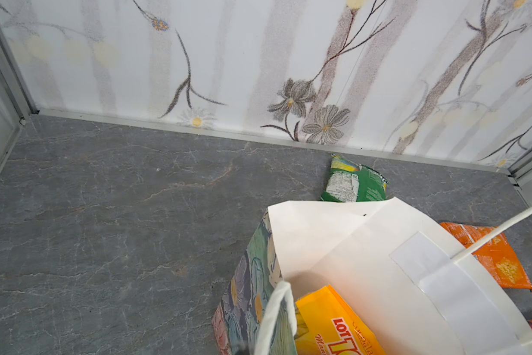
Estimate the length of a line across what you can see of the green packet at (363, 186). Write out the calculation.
Real size ≈ 11.8 cm
Opposite edges: (329, 177), (385, 193)
Apparent size = √((385 - 329)² + (193 - 177)²) = 58 px
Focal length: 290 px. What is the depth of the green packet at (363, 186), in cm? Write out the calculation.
Distance from the camera = focal length × real size / apparent size = 290 × 11.8 / 58 = 59.0 cm
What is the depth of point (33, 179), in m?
0.450
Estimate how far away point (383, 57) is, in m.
0.542
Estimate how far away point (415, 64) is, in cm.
55.8
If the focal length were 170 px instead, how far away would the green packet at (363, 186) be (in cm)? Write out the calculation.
Distance from the camera = focal length × real size / apparent size = 170 × 11.8 / 58 = 34.6 cm
